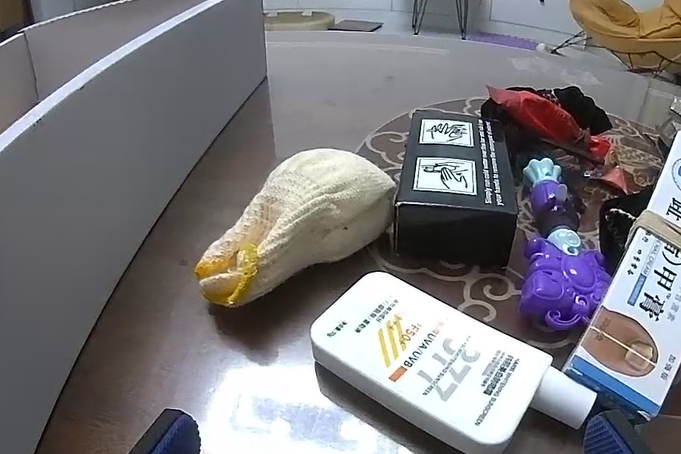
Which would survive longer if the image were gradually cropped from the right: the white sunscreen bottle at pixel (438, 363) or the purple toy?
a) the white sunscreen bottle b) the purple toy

a

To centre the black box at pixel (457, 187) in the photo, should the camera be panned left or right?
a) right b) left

a

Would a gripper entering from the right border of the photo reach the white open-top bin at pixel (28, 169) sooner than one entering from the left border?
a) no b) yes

a

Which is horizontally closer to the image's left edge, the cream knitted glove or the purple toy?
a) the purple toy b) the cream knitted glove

b

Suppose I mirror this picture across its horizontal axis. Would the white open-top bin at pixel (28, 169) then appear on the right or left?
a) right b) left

b

